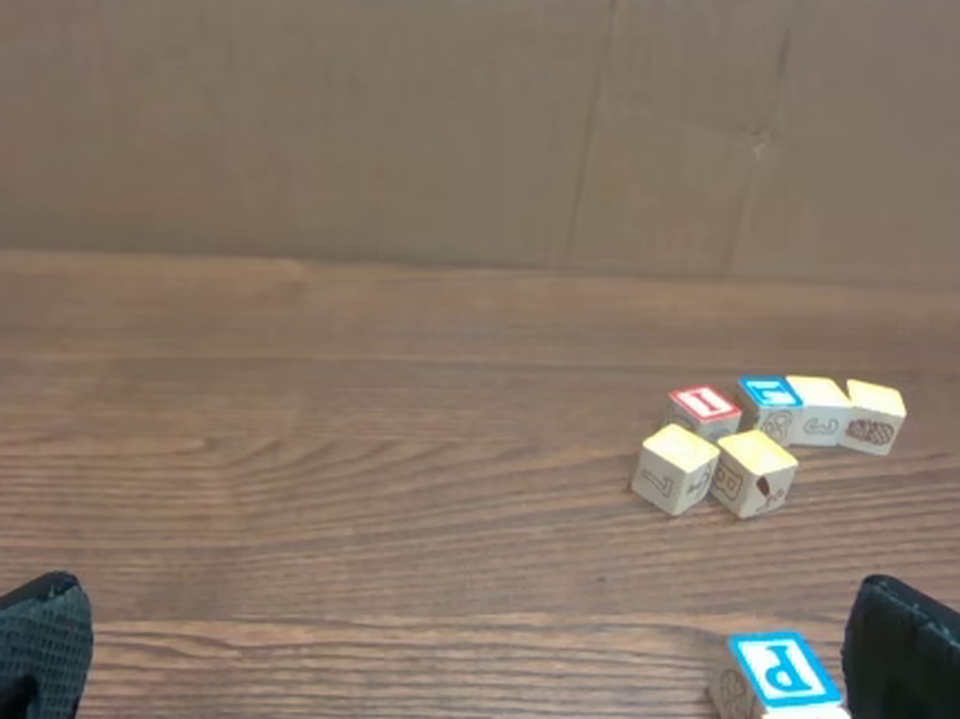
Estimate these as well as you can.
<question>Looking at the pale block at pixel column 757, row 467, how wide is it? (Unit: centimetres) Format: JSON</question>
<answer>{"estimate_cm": 4.1}</answer>
